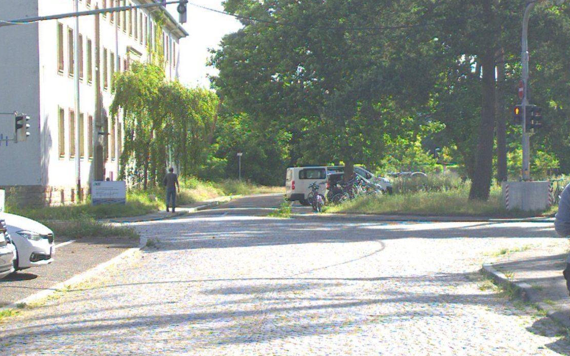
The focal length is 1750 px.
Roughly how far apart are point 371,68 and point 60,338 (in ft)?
186

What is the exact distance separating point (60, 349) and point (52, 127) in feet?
171

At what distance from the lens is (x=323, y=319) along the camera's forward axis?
17.6m

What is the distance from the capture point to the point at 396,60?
6039 centimetres

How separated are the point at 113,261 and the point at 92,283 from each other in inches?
186

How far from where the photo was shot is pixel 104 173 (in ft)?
261

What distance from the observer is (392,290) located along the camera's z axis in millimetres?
22025

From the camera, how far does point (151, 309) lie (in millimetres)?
19339

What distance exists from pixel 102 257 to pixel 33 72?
36.4 metres

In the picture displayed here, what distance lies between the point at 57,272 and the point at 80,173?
46520 mm

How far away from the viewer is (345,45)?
7431 centimetres

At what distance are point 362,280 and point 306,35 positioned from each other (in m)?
49.4

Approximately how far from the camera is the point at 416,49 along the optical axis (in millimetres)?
60545

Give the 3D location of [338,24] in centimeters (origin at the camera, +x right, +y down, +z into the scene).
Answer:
(231, -658, 7558)

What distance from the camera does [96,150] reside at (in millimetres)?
78414

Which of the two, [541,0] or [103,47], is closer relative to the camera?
[541,0]

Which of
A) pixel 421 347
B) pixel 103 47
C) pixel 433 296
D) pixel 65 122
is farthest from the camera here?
pixel 103 47

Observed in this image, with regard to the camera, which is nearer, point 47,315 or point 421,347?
point 421,347

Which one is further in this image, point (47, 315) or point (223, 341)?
point (47, 315)

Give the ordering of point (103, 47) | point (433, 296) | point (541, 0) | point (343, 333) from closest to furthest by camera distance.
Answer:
point (343, 333) < point (433, 296) < point (541, 0) < point (103, 47)

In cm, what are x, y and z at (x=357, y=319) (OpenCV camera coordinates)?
(74, 142, 1759)

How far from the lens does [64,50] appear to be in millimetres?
68693

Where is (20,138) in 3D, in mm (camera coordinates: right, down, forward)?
(-10074, -1485, 66746)
